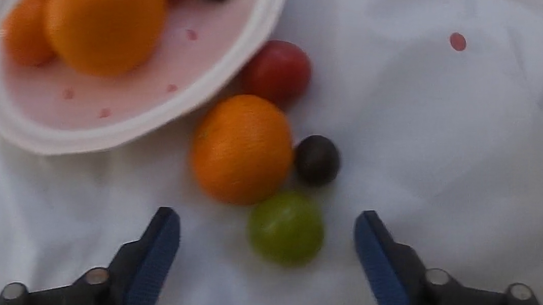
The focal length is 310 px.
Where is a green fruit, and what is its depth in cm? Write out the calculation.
Position in the image: (285, 226)
Endpoints: (248, 234), (323, 224)
Apparent size = sqrt((323 - 248)**2 + (234 - 224)**2) = 76 px
Real size ~ 2.9 cm
Distance = focal length * real size / apparent size = 310 * 2.9 / 76 = 11.8 cm
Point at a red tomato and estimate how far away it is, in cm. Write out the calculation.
Position in the image: (277, 75)
Endpoints: (250, 60), (308, 83)
Apparent size = sqrt((308 - 250)**2 + (83 - 60)**2) = 62 px
Real size ~ 2.7 cm
Distance = focal length * real size / apparent size = 310 * 2.7 / 62 = 13.5 cm
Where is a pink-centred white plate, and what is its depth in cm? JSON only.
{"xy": [48, 109], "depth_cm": 13.5}
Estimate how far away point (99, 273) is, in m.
0.073
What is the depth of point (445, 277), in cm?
7.2
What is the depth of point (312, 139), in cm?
12.8
